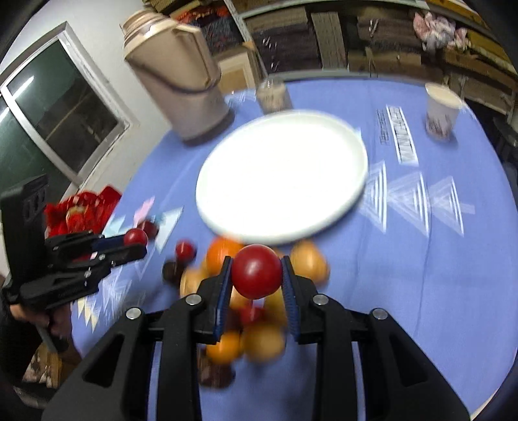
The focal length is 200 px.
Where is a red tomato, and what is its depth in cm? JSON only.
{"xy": [256, 271], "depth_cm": 10.2}
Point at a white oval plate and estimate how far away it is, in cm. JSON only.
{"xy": [285, 176], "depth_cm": 29.5}
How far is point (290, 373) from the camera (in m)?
0.15
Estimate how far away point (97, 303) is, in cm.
30.3
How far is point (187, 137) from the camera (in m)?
0.45
